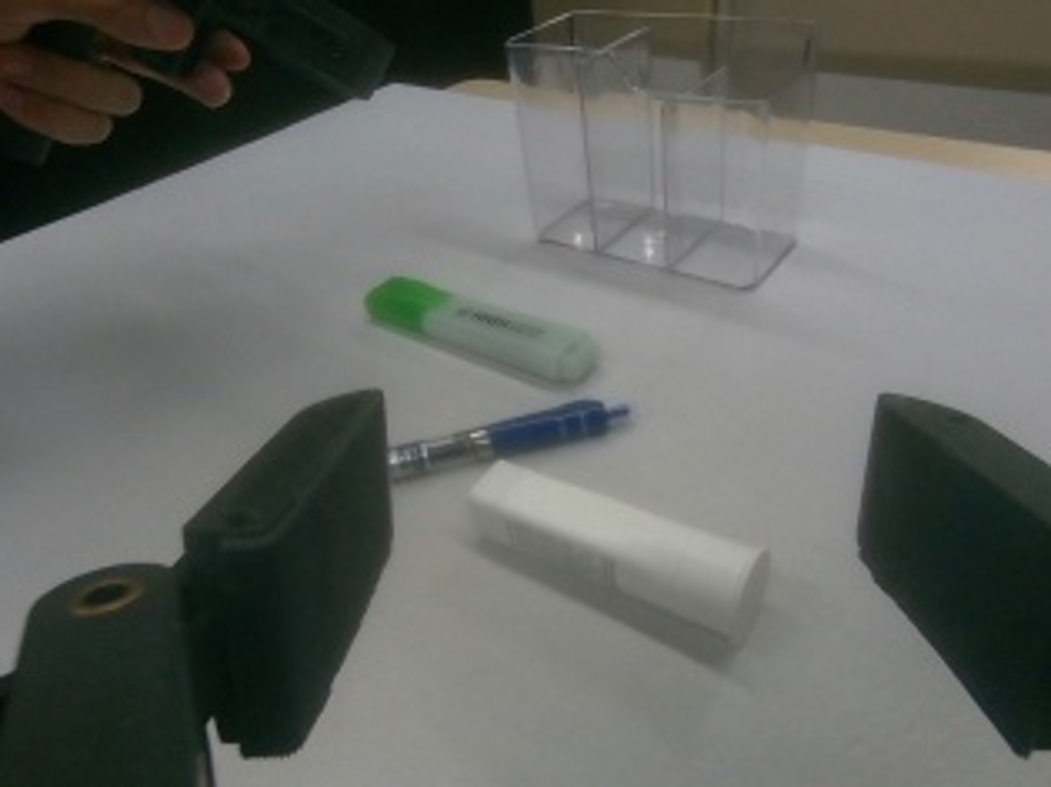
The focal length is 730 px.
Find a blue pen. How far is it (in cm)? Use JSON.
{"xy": [582, 418], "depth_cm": 26.3}
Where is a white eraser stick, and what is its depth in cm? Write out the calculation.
Location: (652, 558)
Edge pixels: (480, 481), (759, 600)
Size in the image = √((759 - 480)² + (600 - 481)²) = 303 px
True size ≈ 8.9 cm
Distance = focal length × true size / size in the image = 730 × 8.9 / 303 = 21.4 cm
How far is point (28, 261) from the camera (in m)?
0.440
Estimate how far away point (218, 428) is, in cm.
29.4
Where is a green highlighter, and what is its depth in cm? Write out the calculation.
Location: (508, 338)
Edge pixels: (472, 356), (489, 305)
Size in the image = √((489 - 472)² + (356 - 305)²) = 54 px
True size ≈ 2.4 cm
Distance = focal length × true size / size in the image = 730 × 2.4 / 54 = 32.4 cm
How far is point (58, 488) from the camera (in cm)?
27.5
